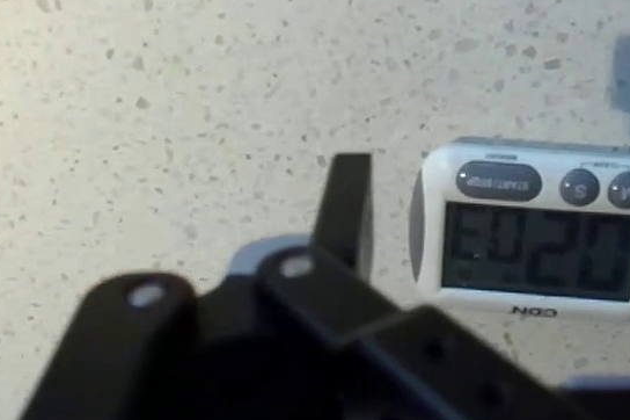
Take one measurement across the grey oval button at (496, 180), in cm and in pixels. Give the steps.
Actual size ≈ 2.7 cm
Edges: (457, 177), (542, 184)
Size in the image = √((542 - 457)² + (184 - 177)²) = 85 px
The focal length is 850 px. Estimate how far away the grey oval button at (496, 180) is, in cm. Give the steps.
Distance from the camera = focal length · actual size / size in the image = 850 · 2.7 / 85 = 27.0 cm
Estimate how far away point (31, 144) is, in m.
0.296
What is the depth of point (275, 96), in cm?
28.2
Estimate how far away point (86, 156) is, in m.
0.296
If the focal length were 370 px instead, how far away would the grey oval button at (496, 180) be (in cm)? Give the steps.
Distance from the camera = focal length · actual size / size in the image = 370 · 2.7 / 85 = 11.8 cm
